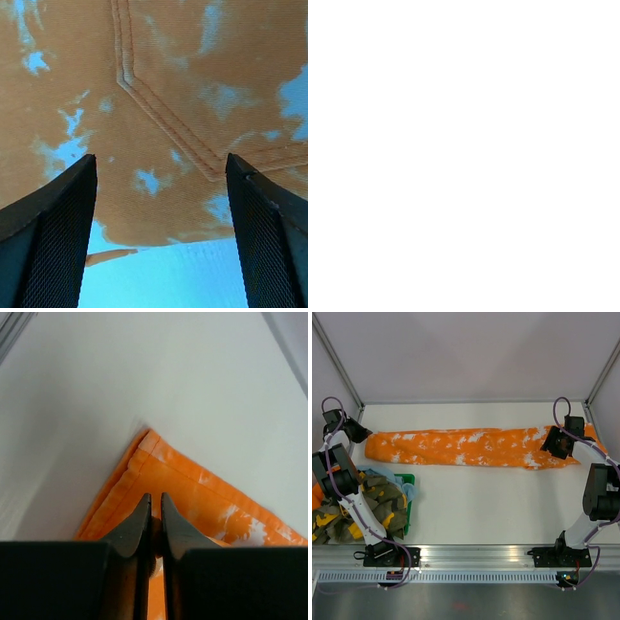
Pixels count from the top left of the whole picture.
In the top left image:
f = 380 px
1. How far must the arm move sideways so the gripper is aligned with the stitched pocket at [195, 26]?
right 1.8 cm
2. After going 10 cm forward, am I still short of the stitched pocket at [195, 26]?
nope
